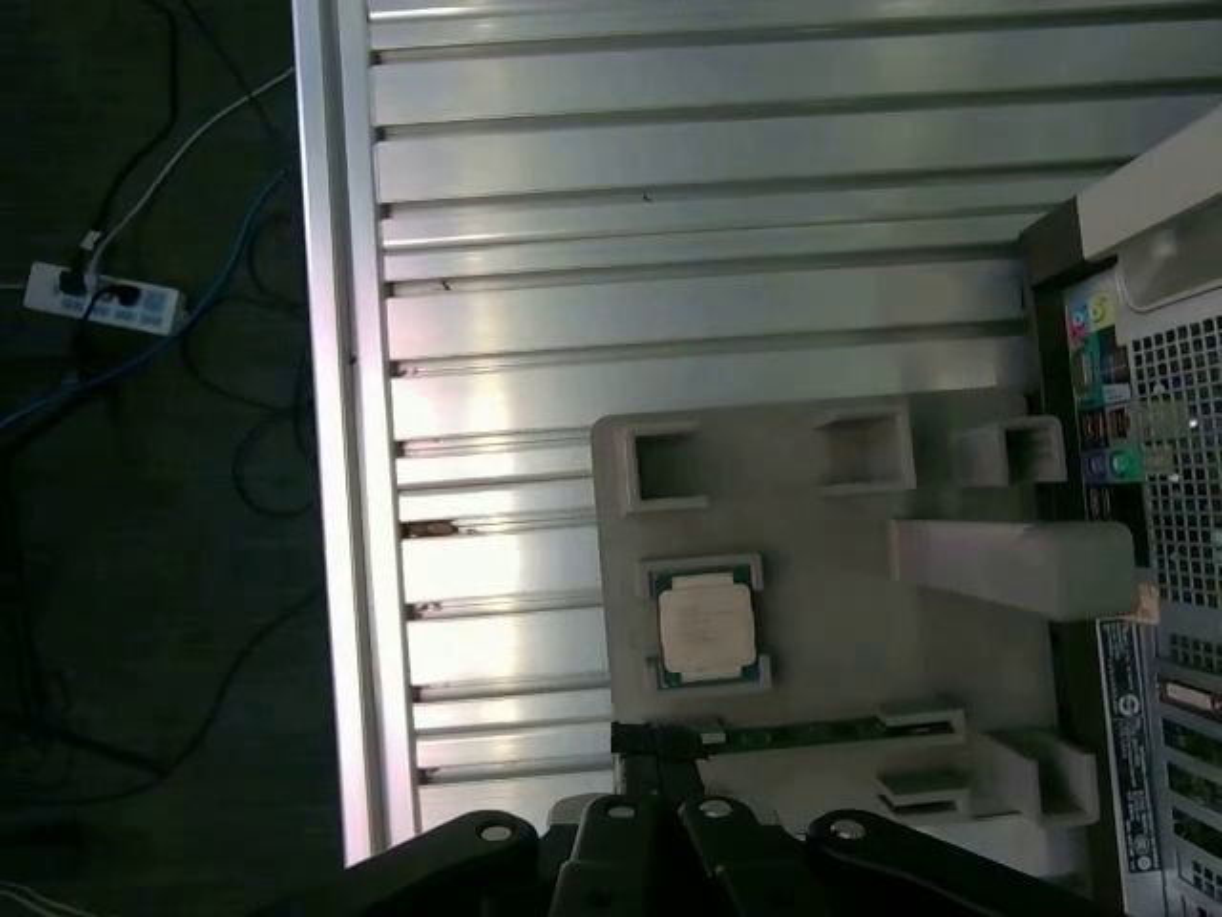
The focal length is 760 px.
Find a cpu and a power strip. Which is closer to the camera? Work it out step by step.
Cpu: pixel (707, 621), depth ≈ 34.9 cm
Power strip: pixel (100, 298), depth ≈ 116.5 cm
Depths: 34.9 < 116.5
Closer: cpu
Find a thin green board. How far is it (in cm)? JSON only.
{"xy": [804, 732], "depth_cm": 35.6}
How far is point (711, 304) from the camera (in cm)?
37.7
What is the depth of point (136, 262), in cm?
118.7
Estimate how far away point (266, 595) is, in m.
1.179
